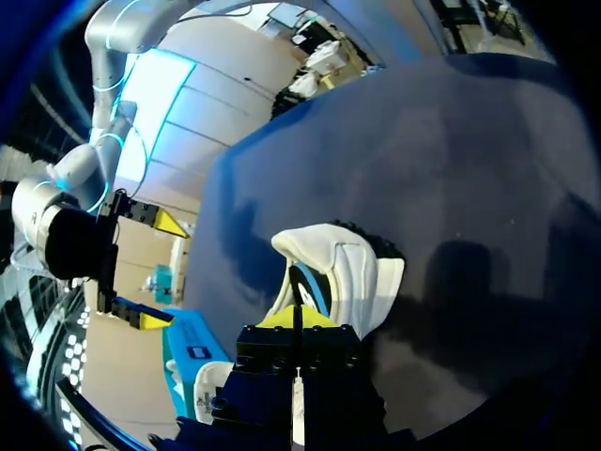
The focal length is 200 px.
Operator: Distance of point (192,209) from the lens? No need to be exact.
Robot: ~1.88 m
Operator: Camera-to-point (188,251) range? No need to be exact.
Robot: ~1.74 m
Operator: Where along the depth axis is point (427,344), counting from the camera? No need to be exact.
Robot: ~0.14 m
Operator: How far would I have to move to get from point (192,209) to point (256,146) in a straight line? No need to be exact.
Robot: ~1.68 m
